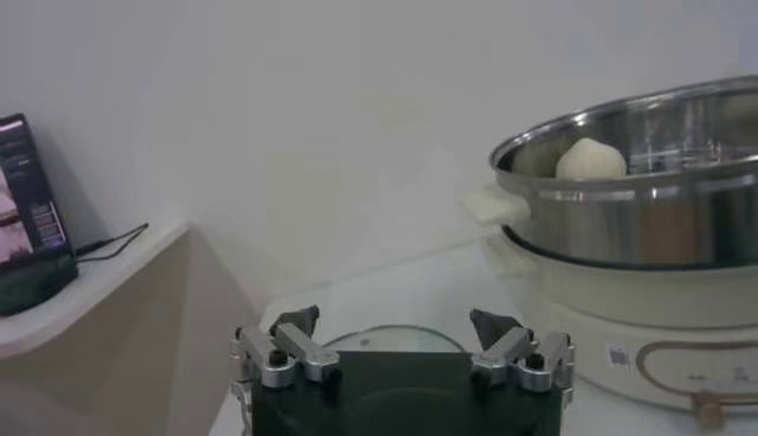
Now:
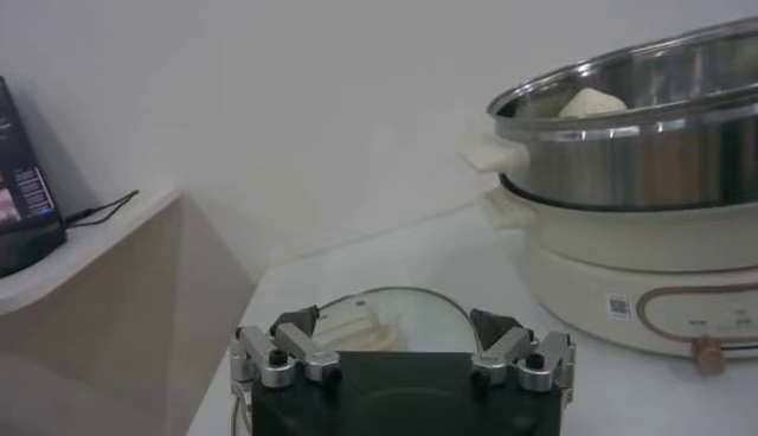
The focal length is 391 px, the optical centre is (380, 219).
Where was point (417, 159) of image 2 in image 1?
[421, 196]
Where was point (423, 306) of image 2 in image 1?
[426, 346]
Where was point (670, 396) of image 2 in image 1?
out of view
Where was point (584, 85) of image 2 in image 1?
[581, 135]
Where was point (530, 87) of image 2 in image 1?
[528, 135]
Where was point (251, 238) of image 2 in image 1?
[257, 271]
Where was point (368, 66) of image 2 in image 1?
[374, 108]
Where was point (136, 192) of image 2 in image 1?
[146, 225]
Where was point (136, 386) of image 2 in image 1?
[137, 417]
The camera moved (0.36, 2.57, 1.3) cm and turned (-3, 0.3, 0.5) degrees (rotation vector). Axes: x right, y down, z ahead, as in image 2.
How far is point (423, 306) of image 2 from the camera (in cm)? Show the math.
In image 1: (426, 346)
Lens distortion: small
Corrected for the turn = (426, 346) rotated by (3, -0.3, -0.5) degrees = (424, 323)
Shift in y = 323 - 306 = 17 px
Pixels from centre = 323 - 219 = 104 px
Depth = (focal length · move down - pixels from centre · move ahead) / shift = (391 · 2.57 - 104 · 1.3) / 17 = (1004.87 - 135.2) / 17 = 869.67 / 17 = 51.2 cm
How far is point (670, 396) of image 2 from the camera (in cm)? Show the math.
In image 1: out of view, so can't triangulate
Depth by eye ≈ 30.5 cm
